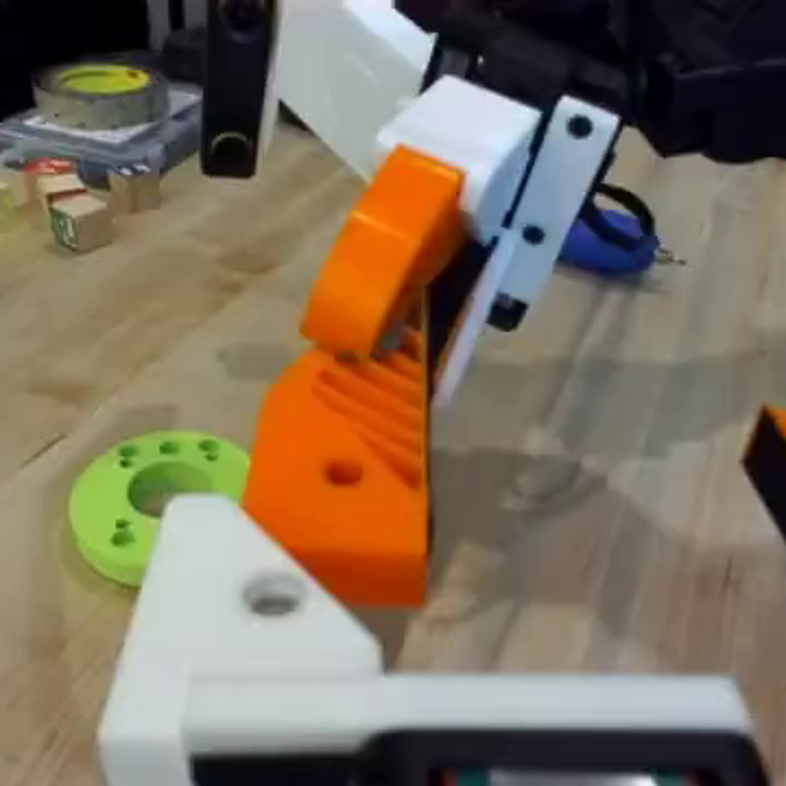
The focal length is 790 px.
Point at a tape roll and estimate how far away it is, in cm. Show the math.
Position in the image: (97, 97)
Edge pixels: (36, 96), (167, 96)
Size in pixels = 167 - 36 = 131 px
True size ≈ 10.8 cm
Depth = focal length × true size / size in pixels = 790 × 10.8 / 131 = 65.1 cm
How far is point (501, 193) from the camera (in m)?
0.228
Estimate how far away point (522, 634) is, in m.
0.345
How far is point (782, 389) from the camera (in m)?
0.510
